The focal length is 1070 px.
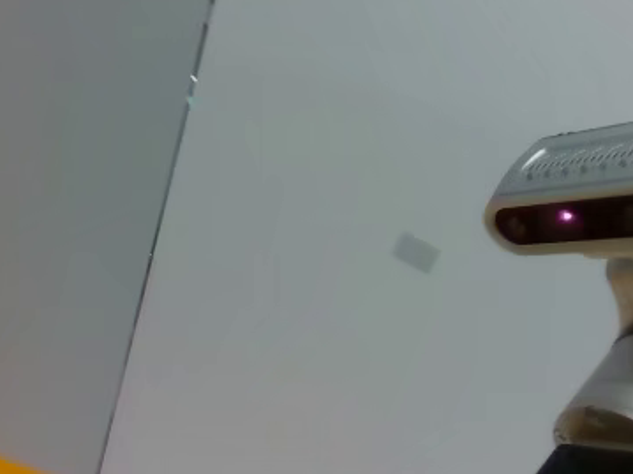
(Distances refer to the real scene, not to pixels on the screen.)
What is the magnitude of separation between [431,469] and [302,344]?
124 mm

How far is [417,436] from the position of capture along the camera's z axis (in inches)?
30.44

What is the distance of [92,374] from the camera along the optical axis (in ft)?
2.536

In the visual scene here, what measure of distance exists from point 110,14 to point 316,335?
0.278 m

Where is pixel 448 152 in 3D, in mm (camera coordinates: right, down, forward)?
(93, -60, 768)

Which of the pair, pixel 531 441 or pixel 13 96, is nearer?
pixel 13 96

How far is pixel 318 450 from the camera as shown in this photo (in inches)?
31.14

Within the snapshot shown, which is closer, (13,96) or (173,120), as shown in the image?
(13,96)

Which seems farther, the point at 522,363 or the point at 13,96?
the point at 522,363

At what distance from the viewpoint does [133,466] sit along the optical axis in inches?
32.40

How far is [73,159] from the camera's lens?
674 millimetres

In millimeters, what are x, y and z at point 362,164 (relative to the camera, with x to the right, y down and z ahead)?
(33, -53, 784)

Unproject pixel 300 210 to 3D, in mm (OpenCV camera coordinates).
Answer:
(-12, -20, 795)

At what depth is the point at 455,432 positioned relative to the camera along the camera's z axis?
766mm

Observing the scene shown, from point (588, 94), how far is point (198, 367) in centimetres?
34.3

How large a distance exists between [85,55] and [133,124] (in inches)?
3.47

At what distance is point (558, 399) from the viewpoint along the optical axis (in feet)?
2.462

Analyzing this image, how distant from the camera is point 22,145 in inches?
24.28

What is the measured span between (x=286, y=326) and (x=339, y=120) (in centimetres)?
15.7

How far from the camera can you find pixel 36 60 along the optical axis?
60.8 centimetres

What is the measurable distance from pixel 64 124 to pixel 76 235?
85mm
